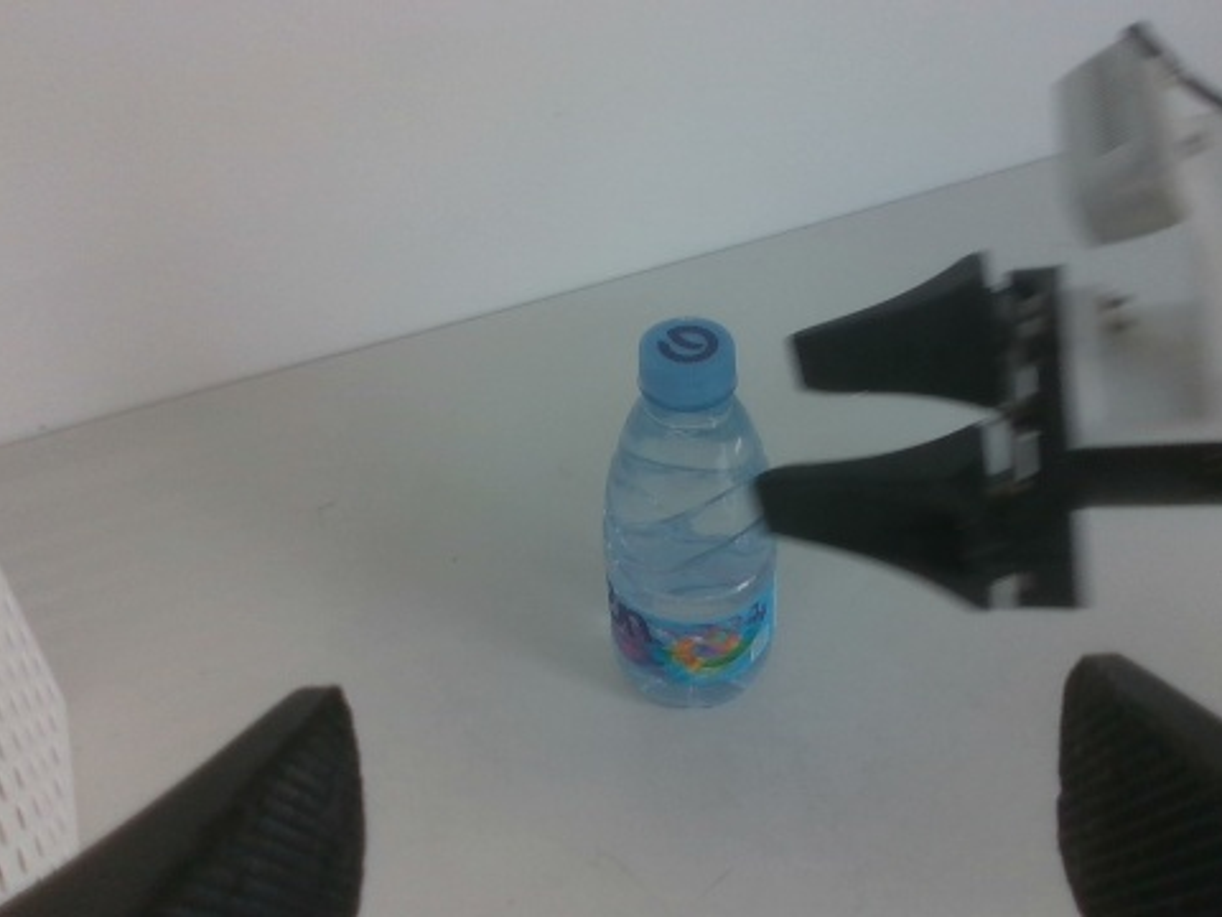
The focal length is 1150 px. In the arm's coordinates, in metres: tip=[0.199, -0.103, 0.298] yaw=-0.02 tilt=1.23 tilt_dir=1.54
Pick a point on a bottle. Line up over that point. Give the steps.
Bottle: pixel (691, 533)
Going straight down, the gripper lands: below the picture
Error right in the picture ~ 0.002 m
Error up in the picture ~ 0.220 m
Picture right, in the arm's axes = (cos(yaw), sin(yaw)) = (cos(-0.02), sin(-0.02)) = (1.000, -0.020)
Picture up, in the arm's axes = (-sin(yaw), cos(yaw)) = (0.020, 1.000)
Move = error right * picture right + error up * picture up = 0.002 * (1.000, -0.020) + 0.220 * (0.020, 1.000) = (0.006, 0.220) m
Goal = tip + move = (0.199, -0.103) + (0.006, 0.220) = (0.205, 0.117) m
Length of the move = sqrt(0.006**2 + 0.220**2) = 0.220 m
Lined up to begin with (within 0.02 m)? 0.220 >= 0.02, so no
